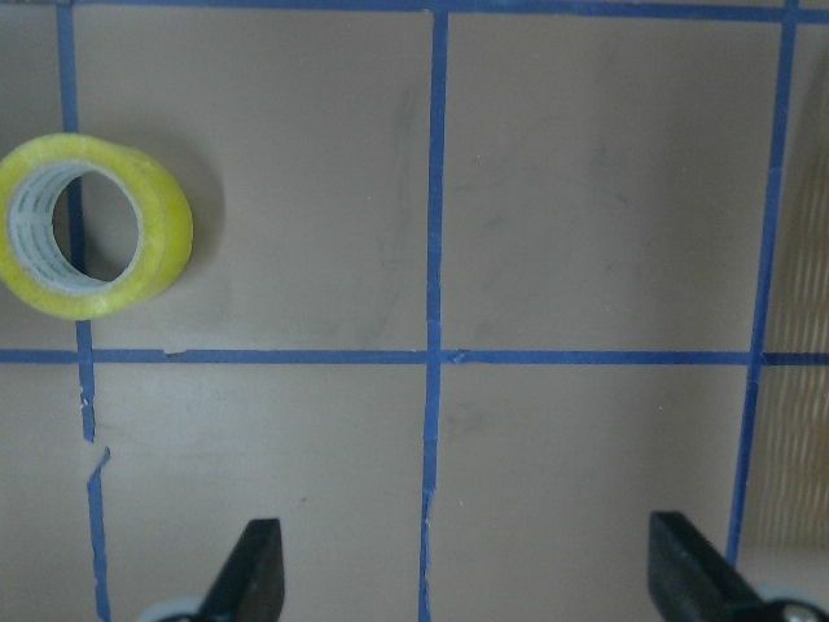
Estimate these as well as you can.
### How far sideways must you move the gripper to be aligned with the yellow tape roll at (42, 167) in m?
Left 0.238m.

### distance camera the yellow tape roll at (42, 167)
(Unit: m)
0.357m.

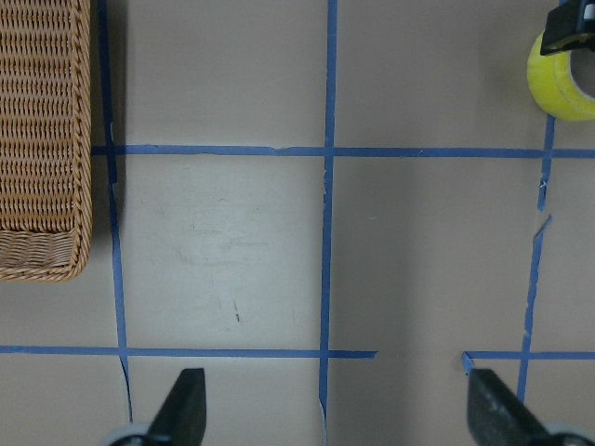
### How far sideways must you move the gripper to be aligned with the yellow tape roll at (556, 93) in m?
Right 0.242m.

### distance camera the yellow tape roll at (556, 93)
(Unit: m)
0.425m.

